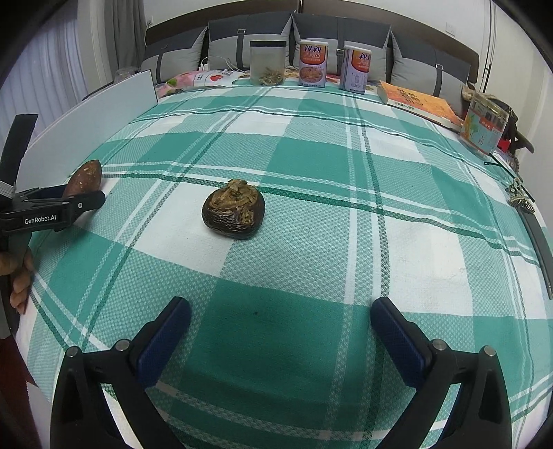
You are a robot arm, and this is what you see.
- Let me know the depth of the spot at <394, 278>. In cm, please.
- 11.8 cm.
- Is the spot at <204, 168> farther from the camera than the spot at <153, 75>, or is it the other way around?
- The spot at <153, 75>.
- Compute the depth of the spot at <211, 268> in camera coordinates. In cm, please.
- 12.4 cm.
